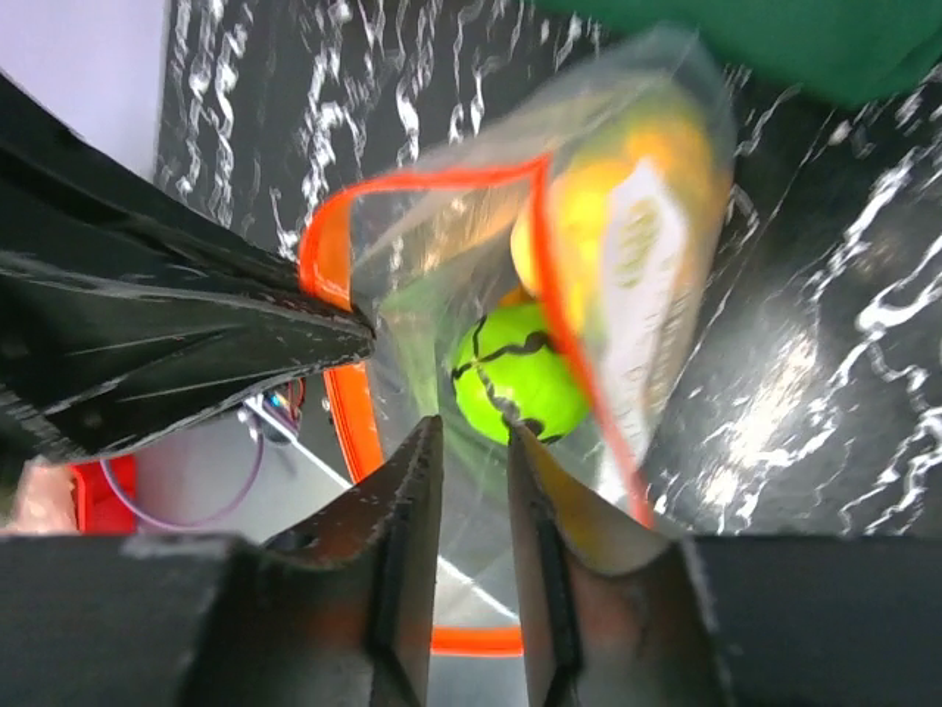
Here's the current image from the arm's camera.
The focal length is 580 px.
If the camera-carrying gripper advances 500 mm, do the fingertips travel past the point even with the green cloth located at (855, 52)?
(1) Yes
(2) No
1

In the photo, does the green fruit located at (511, 379) lie right or left of the green cloth located at (855, 52)?
(1) right
(2) left
2

Would the fingertips move past the green fruit located at (511, 379) with the gripper advancing 200 mm?
(1) No
(2) Yes
2

